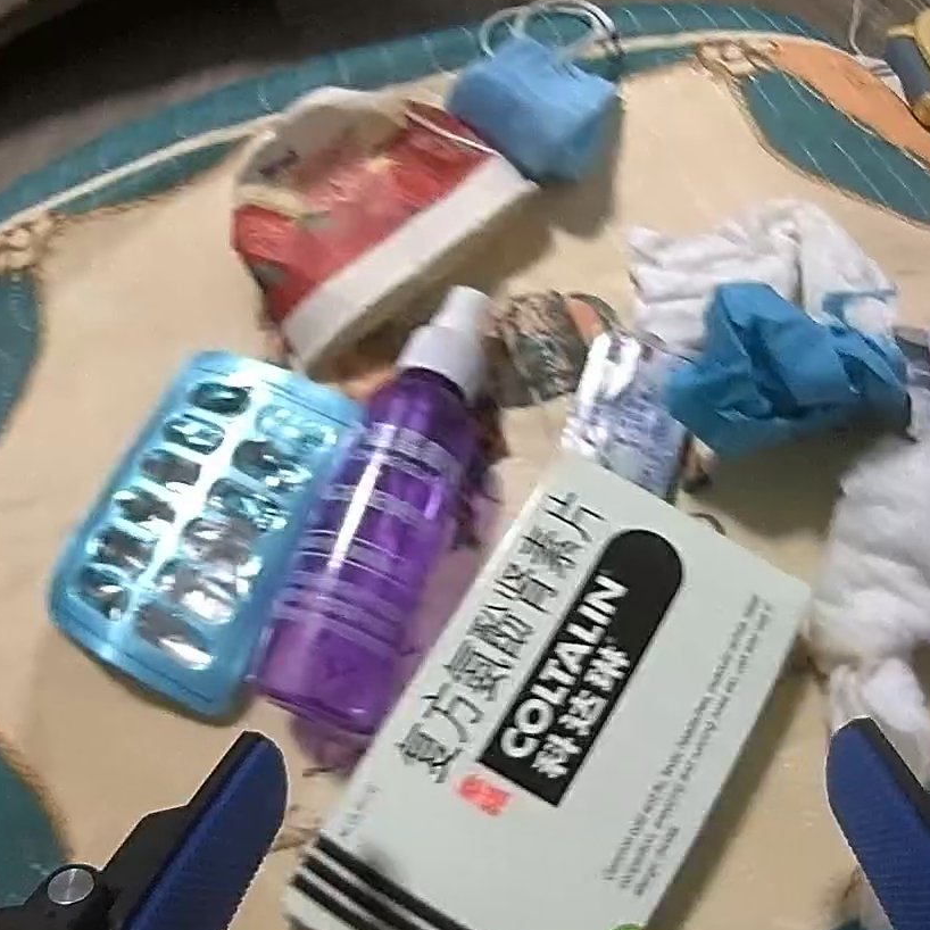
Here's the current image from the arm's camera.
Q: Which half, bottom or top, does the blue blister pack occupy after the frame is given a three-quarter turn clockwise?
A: bottom
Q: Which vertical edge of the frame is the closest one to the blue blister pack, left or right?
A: left
